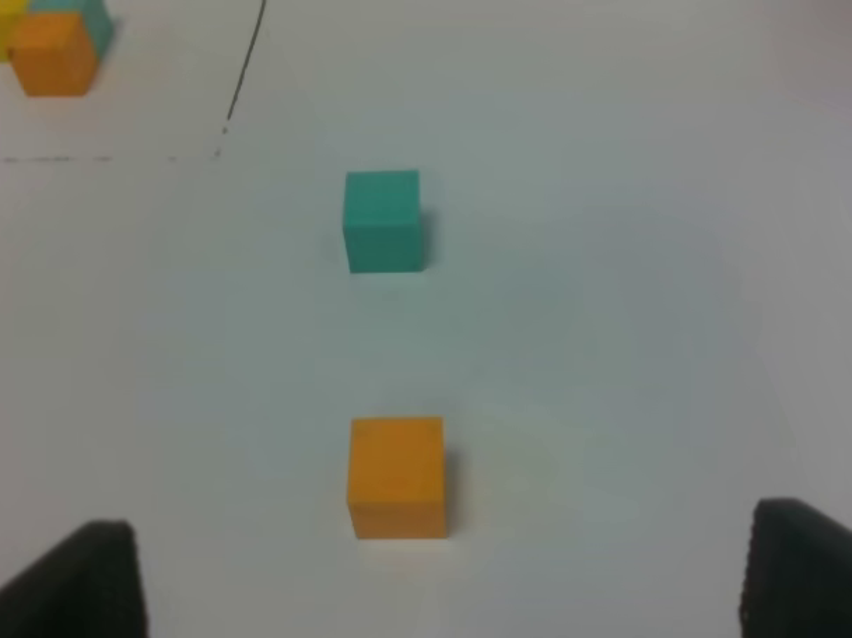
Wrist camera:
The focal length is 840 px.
Q: From the wrist camera view, how far is the teal cube located at <382, 218> from the fingertips (inches)? Round it. Leave out the unit.
A: 13
Q: From the wrist camera view, how far is the orange cube located at <396, 475> from the fingertips (inches)? Round it. Leave out the unit.
A: 9
